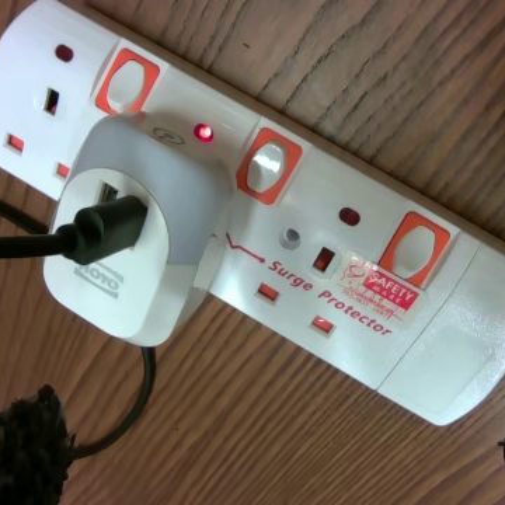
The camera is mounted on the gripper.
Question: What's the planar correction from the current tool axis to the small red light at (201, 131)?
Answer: left by 3.2 centimeters, up by 4.5 centimeters

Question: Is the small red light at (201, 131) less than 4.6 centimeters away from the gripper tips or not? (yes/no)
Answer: no

